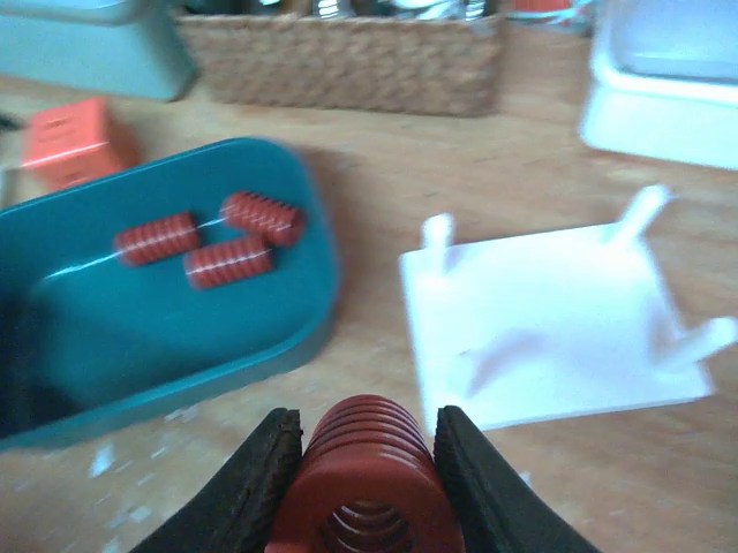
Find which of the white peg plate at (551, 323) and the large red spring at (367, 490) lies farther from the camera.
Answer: white peg plate
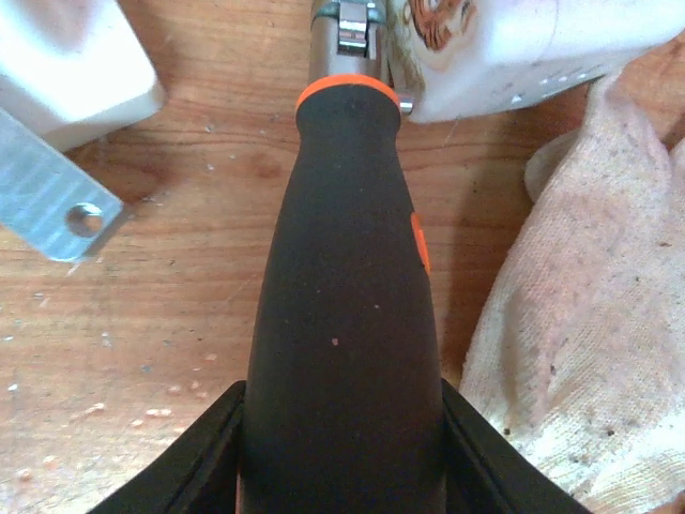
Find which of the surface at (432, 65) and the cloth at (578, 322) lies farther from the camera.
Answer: cloth at (578, 322)
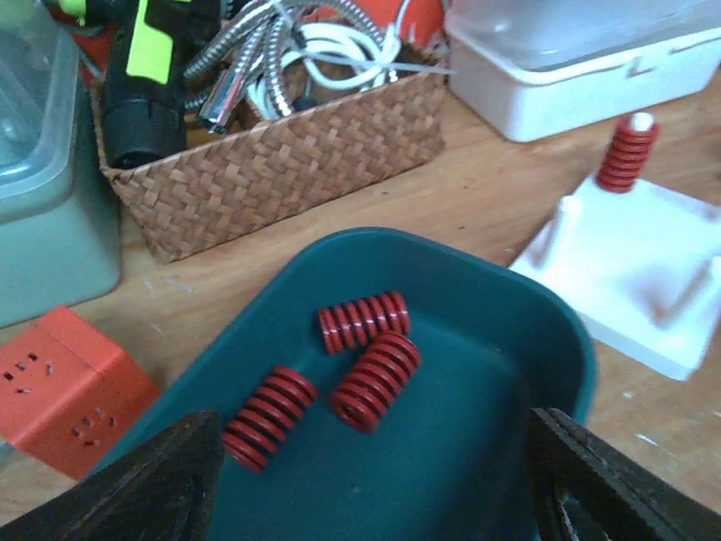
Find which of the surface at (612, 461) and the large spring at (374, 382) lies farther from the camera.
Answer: large spring at (374, 382)
